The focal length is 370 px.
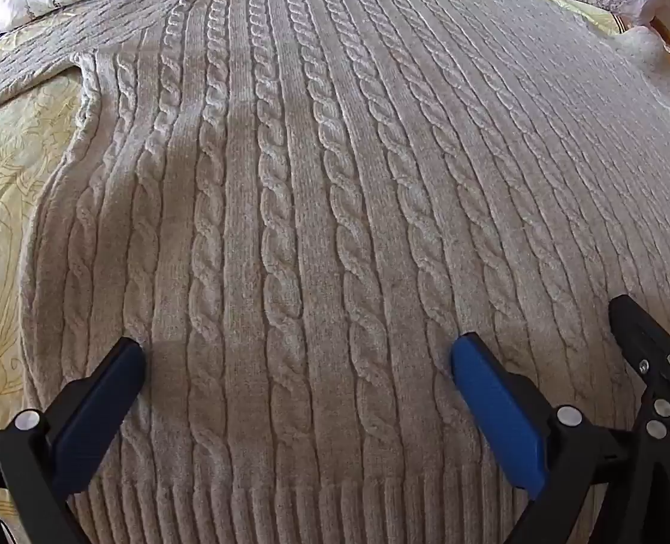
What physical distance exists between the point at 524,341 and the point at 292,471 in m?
0.085

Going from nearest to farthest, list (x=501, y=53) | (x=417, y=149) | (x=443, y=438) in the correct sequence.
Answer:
(x=443, y=438) < (x=417, y=149) < (x=501, y=53)

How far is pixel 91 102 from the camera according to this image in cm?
15.2

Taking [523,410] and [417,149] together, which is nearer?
[523,410]

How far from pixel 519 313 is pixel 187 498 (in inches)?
4.79

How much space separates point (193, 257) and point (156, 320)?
26mm

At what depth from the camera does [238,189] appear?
133mm

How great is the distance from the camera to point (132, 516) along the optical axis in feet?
0.263

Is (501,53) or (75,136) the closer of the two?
(75,136)

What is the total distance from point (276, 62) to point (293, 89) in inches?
1.15

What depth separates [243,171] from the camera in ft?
0.449

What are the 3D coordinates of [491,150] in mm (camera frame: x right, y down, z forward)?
(73, -54, 153)

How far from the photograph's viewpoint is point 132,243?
0.118m

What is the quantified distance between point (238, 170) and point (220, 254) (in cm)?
3.8

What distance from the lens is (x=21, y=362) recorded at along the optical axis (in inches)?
3.60

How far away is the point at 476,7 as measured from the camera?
0.241 metres

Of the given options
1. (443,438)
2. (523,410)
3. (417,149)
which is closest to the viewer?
(523,410)

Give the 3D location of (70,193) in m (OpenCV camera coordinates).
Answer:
(-0.102, -0.029, 0.114)

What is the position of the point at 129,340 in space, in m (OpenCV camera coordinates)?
(-0.061, 0.022, 0.097)

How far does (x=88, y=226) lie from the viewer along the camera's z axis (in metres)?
0.111

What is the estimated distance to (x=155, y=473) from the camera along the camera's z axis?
0.088 meters

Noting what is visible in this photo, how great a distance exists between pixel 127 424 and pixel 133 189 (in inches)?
3.37

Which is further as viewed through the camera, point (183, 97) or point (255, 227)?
point (183, 97)
